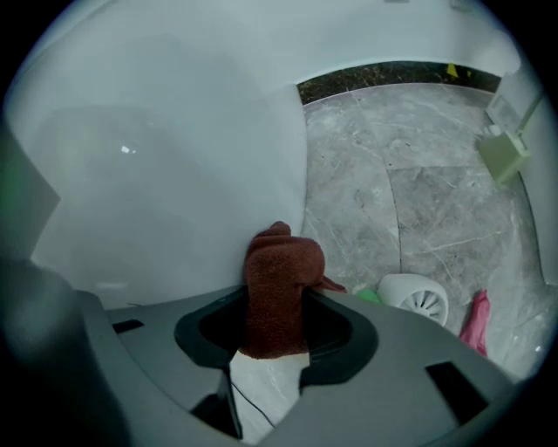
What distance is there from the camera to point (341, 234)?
0.27m

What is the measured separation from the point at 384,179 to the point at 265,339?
1.162 feet

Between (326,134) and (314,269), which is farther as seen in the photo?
(326,134)

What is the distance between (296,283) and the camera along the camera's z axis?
83 millimetres

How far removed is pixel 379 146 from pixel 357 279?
330 mm

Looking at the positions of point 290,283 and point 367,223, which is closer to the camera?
point 290,283

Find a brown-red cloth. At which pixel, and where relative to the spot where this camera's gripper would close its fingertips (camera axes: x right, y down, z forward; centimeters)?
(279,285), offset (0.8, -1.3, -2.5)

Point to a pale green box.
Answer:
(501, 153)

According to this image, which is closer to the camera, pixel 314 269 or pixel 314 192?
pixel 314 269

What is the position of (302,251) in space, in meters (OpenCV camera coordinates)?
(0.017, 0.021, 0.093)

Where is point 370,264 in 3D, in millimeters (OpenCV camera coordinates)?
(188, 85, 229)

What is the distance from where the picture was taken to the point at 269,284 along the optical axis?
0.268ft

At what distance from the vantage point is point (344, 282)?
0.25m

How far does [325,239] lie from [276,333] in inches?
9.65

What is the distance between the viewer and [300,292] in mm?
82

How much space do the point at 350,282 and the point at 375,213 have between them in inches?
6.09

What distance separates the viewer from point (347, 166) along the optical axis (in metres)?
0.30

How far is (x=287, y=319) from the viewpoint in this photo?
0.07 m

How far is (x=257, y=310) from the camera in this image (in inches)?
3.06
